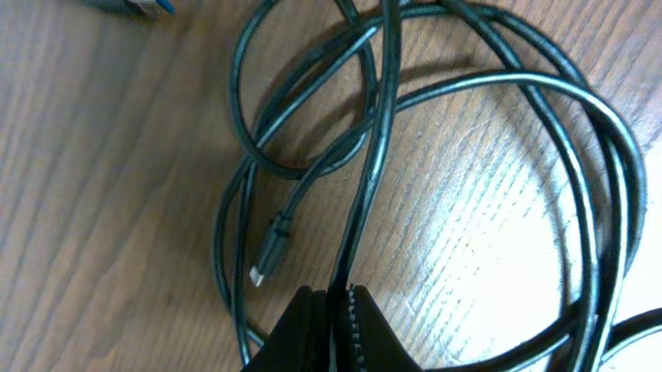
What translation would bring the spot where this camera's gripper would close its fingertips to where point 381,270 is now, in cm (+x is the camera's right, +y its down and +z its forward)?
(2.0, 0.0, 4.0)

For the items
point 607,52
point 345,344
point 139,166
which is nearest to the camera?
point 345,344

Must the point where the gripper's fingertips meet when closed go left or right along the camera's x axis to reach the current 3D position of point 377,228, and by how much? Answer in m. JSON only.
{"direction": "right", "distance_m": 0.018}

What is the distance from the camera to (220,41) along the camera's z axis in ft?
0.448

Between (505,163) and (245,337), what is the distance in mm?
127

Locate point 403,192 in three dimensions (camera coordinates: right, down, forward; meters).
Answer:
(0.027, 0.002, 0.131)

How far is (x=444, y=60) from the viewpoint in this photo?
0.123m

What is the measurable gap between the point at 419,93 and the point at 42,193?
0.178 metres

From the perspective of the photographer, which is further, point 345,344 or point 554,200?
point 554,200

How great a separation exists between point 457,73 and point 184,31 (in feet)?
0.365

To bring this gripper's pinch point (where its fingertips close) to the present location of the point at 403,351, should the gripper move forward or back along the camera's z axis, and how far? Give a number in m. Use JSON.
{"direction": "back", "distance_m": 0.033}

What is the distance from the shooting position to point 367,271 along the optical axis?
0.447ft

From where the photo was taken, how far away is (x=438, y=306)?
0.436ft

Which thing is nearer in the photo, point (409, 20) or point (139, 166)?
point (409, 20)

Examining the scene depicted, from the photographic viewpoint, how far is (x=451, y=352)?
13.4 cm

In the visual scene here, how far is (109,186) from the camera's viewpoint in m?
0.153

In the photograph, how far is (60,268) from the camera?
162mm

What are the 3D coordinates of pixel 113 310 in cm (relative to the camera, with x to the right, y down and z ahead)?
(-10.5, 5.9, 15.9)

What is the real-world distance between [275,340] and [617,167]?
0.122 metres

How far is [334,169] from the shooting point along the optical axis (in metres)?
0.131

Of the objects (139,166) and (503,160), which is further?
(139,166)

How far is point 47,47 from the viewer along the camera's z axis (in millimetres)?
151

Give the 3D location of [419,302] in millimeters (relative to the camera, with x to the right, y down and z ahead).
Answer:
(34, 46, 134)

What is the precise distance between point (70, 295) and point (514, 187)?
206 millimetres

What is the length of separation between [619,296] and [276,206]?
12.7 cm

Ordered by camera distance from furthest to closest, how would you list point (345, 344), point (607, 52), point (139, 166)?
1. point (139, 166)
2. point (607, 52)
3. point (345, 344)

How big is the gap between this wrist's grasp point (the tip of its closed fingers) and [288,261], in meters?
0.050
